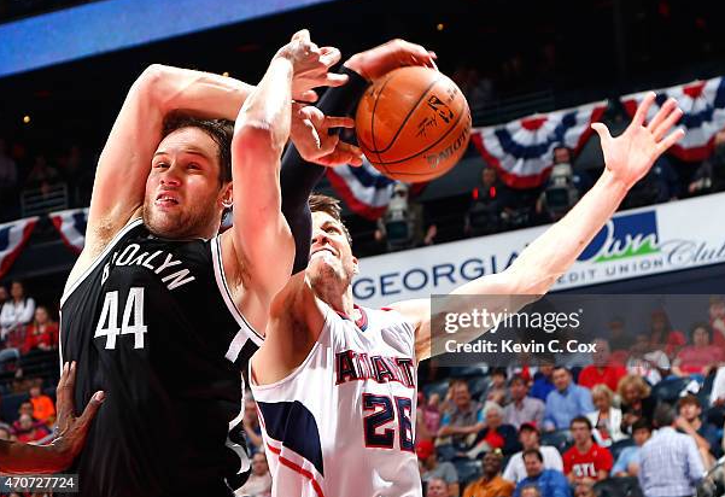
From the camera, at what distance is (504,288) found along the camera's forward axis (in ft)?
15.9

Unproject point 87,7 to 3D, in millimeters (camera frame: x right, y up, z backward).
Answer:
(-3674, 3215, -15899)

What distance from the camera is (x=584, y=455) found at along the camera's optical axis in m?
8.35

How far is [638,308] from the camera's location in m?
10.5

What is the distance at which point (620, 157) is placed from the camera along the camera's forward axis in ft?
15.6

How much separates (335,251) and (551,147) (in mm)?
8062

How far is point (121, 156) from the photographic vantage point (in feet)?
11.9

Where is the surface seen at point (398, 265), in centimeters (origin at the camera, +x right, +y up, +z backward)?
(37, -18, -1228)

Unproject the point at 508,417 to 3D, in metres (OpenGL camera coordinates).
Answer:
(1.13, -1.31, -9.22)

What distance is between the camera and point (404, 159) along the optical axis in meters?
3.96

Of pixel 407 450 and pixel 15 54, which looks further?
pixel 15 54

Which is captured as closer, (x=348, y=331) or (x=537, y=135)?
(x=348, y=331)

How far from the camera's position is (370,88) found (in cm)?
386

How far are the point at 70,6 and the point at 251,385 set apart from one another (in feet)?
41.6

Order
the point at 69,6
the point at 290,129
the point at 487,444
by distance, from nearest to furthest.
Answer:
1. the point at 290,129
2. the point at 487,444
3. the point at 69,6

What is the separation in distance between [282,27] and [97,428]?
13.5 metres

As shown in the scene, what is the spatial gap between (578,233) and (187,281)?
76.4 inches

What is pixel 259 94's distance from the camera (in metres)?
3.29

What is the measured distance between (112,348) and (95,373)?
95 millimetres

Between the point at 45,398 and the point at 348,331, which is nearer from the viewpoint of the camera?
the point at 348,331

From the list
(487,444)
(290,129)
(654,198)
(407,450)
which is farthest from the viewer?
(654,198)

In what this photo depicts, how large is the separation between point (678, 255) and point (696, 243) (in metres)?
0.21

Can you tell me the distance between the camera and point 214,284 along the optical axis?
3.39 meters
